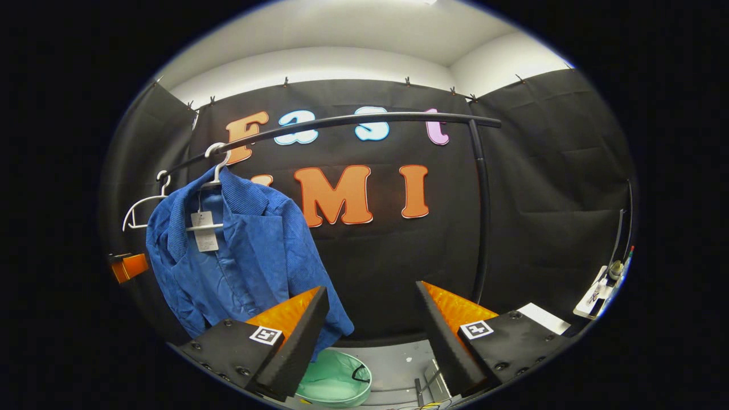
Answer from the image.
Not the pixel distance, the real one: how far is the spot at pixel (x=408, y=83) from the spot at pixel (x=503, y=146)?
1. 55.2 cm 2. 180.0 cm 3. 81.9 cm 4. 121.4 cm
3. 81.9 cm
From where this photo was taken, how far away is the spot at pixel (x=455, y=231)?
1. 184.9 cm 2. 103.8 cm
2. 103.8 cm
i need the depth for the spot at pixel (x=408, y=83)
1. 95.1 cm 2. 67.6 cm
1. 95.1 cm
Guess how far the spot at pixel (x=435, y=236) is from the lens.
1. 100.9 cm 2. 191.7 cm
1. 100.9 cm
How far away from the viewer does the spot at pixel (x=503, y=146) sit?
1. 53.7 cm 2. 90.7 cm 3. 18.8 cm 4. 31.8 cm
2. 90.7 cm
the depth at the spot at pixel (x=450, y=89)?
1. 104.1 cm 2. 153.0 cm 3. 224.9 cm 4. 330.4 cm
1. 104.1 cm
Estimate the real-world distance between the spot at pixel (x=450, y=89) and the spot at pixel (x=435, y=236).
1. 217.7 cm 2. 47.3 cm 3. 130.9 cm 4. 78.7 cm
3. 130.9 cm
